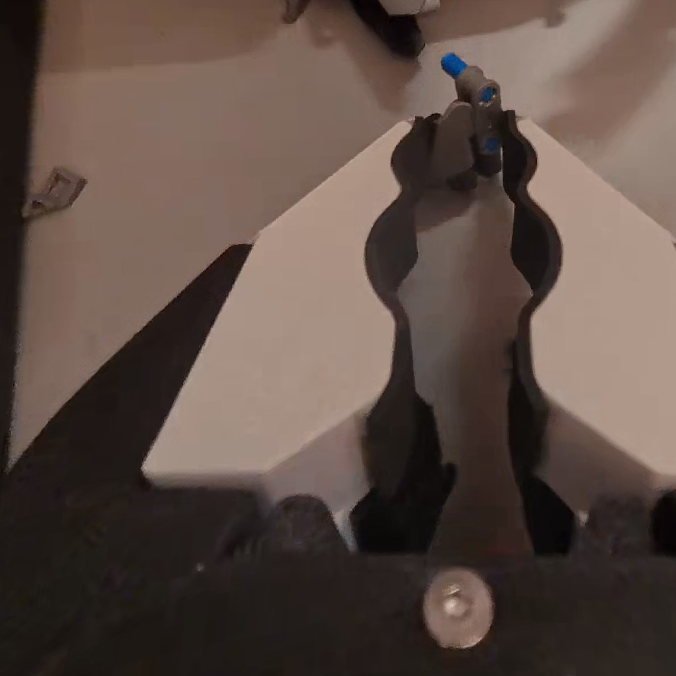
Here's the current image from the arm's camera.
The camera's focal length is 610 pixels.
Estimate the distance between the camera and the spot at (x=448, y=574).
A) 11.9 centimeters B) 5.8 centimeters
B)
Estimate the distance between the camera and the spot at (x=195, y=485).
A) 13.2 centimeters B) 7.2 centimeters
B)
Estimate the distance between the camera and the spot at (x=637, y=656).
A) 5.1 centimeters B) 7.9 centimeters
A)
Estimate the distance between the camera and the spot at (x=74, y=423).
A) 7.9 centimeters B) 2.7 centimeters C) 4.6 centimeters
A)
